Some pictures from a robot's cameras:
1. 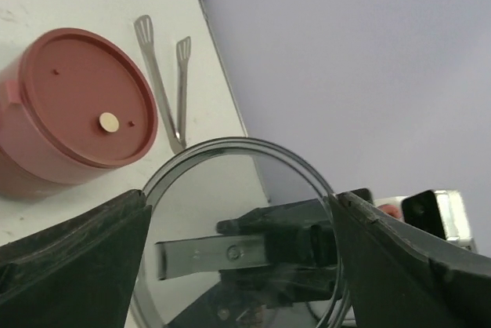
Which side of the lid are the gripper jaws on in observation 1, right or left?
Right.
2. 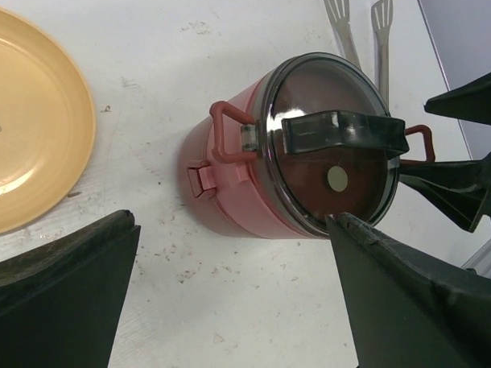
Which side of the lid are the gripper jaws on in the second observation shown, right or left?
Left.
